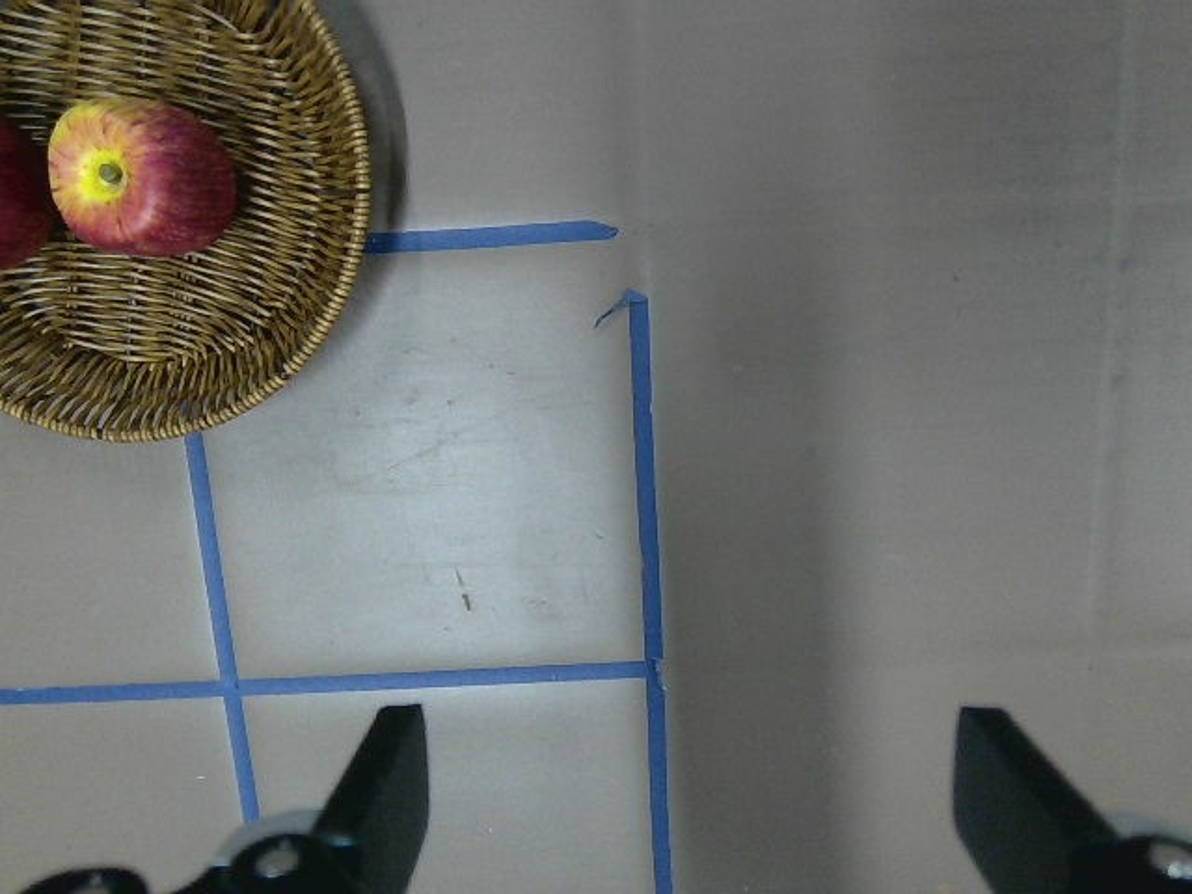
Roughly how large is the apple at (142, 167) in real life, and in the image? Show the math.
Real size ≈ 6.5 cm
Opposite edges: (142, 99), (142, 256)
Apparent size = 256 − 99 = 157 px
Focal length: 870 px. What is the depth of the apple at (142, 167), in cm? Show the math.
Distance = focal length × real size / apparent size = 870 × 6.5 / 157 = 36.0 cm
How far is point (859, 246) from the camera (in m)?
0.432
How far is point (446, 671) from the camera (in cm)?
48.7
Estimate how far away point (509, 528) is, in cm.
46.8
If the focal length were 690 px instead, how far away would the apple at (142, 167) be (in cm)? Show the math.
Distance = focal length × real size / apparent size = 690 × 6.5 / 157 = 28.6 cm
